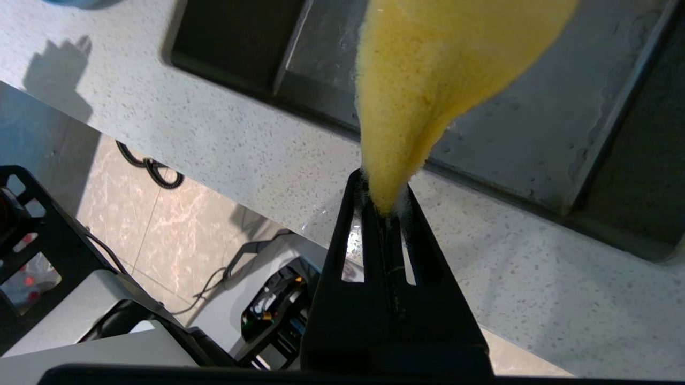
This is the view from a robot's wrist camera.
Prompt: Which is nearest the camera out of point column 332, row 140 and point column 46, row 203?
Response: point column 332, row 140

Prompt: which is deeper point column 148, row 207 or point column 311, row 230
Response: point column 148, row 207

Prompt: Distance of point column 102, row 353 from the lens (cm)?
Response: roughly 29.6 cm

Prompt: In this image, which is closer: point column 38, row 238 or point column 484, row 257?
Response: point column 484, row 257

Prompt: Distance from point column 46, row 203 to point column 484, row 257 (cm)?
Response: roughly 54.5 cm

